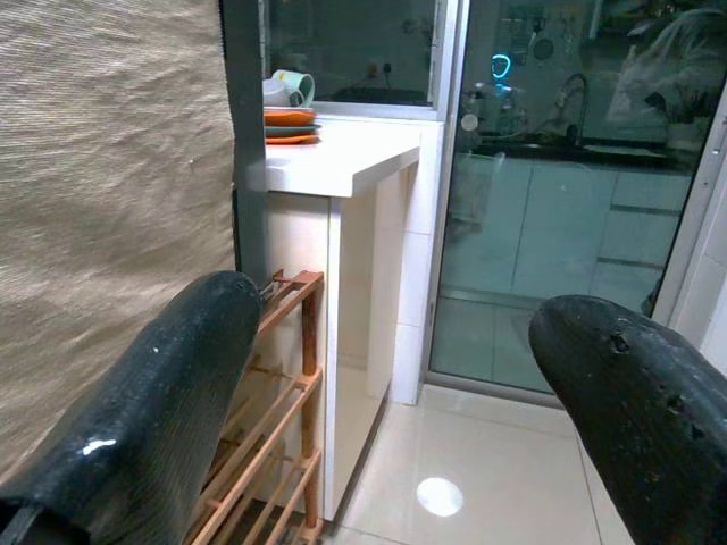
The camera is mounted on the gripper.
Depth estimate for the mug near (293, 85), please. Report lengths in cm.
92.7 centimeters

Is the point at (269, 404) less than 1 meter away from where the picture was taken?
yes

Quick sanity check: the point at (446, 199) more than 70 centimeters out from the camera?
yes

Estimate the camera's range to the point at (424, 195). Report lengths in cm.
109.6 centimeters

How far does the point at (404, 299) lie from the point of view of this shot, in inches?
46.8 inches

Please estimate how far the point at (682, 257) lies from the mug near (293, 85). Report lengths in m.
0.968 meters

